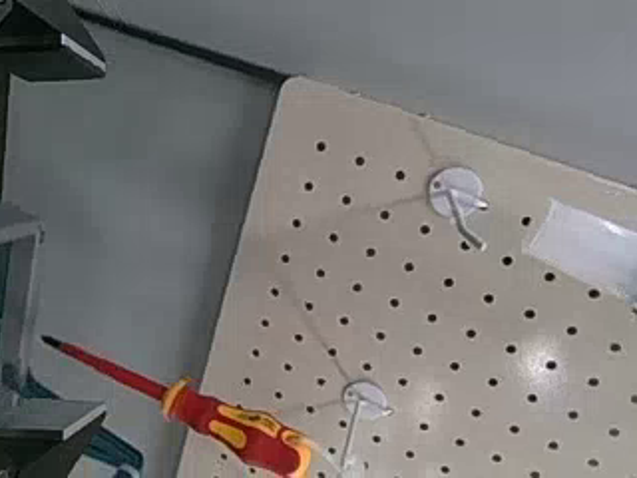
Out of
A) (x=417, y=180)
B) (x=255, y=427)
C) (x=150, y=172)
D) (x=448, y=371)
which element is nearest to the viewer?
(x=255, y=427)

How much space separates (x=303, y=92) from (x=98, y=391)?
14.64 inches

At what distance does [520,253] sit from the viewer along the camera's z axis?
0.283m

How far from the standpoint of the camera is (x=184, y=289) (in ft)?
1.255

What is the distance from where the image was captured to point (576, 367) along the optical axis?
0.292 meters

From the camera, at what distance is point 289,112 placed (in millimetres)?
294

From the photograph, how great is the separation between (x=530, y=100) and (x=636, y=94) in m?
0.058

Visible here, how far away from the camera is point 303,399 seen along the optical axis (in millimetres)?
352

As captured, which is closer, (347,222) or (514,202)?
(514,202)

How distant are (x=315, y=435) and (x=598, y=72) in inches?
13.00

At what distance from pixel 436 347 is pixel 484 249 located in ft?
0.264

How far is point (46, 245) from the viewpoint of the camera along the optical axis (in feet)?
1.342

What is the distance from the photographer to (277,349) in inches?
13.62

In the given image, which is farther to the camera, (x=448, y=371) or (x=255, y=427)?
(x=448, y=371)

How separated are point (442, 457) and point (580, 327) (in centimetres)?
14.4

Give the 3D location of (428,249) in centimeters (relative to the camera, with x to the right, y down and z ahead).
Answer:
(7.6, 0.8, 29.6)

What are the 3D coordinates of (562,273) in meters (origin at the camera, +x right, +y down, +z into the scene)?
(0.158, 0.023, 0.280)

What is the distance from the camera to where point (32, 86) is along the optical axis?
36.6 cm

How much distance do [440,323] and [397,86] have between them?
167mm

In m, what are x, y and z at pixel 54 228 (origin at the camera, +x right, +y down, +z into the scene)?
(-0.246, -0.010, 0.400)

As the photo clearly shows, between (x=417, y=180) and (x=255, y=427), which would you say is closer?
(x=255, y=427)

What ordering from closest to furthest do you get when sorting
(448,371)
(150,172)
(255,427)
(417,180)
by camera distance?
(255,427) → (417,180) → (448,371) → (150,172)

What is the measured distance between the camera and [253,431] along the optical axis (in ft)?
0.857
